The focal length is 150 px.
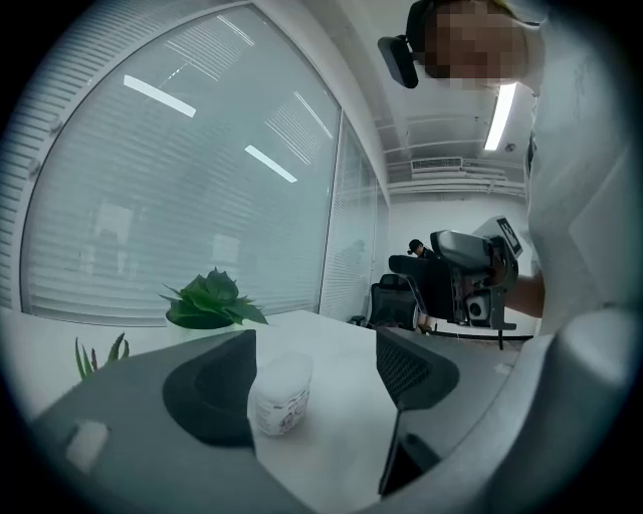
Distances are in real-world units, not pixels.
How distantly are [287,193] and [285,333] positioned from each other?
1.729 feet

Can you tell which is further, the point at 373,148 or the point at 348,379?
the point at 373,148

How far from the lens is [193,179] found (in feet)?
0.986

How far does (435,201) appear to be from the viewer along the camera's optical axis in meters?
2.489

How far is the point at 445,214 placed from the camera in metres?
2.362

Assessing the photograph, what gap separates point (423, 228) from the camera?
2.516 meters

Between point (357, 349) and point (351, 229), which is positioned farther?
point (351, 229)

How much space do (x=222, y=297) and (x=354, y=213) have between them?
1.128 metres

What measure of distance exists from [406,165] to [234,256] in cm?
329.6

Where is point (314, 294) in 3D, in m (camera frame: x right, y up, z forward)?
(-0.033, -0.206, 0.798)

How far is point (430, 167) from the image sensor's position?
1.942m

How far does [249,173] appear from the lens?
0.443 m

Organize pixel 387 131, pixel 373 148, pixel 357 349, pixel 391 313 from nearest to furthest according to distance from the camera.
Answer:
pixel 357 349 < pixel 391 313 < pixel 373 148 < pixel 387 131

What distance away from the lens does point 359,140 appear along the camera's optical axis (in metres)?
1.267

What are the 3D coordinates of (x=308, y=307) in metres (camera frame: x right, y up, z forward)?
(-0.063, -0.266, 0.759)

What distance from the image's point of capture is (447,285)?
0.551ft

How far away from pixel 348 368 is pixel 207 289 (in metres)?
0.298

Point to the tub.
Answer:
(279, 393)
